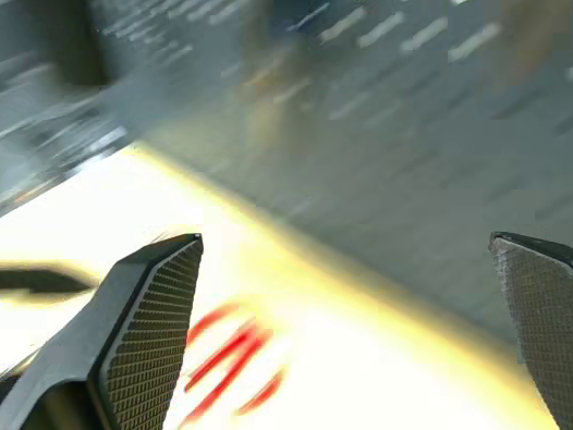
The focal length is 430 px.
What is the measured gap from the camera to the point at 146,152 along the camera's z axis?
0.566m

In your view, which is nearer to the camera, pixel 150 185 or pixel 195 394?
pixel 195 394

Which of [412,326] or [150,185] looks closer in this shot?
[412,326]

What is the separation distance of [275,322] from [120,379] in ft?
0.906

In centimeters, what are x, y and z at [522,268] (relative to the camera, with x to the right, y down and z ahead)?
(5.1, 1.2, 9.0)

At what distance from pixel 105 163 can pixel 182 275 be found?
0.533 metres

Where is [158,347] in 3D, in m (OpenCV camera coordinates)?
(-0.023, 0.024, 0.077)

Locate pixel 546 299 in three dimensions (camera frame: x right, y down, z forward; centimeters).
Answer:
(5.0, 1.6, 8.1)

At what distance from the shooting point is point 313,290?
13.48 inches

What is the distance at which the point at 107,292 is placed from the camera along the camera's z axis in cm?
7.3

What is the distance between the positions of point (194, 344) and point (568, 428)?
0.966 feet

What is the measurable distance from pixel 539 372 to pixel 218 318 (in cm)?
28.9

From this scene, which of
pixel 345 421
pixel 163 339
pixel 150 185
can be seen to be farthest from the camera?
pixel 150 185

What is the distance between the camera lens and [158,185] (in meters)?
0.499

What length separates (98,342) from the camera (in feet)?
0.206

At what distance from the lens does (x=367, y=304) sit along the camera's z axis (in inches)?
12.68

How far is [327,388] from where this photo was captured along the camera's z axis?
0.944 feet

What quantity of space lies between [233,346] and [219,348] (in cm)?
1.1

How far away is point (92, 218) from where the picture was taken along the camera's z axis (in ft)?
1.608

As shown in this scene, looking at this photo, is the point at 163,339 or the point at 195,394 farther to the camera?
the point at 195,394

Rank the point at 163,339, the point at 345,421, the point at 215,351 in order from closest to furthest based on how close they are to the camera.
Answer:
the point at 163,339, the point at 345,421, the point at 215,351

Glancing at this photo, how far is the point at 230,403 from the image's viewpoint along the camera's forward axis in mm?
295

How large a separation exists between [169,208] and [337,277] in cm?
21.0
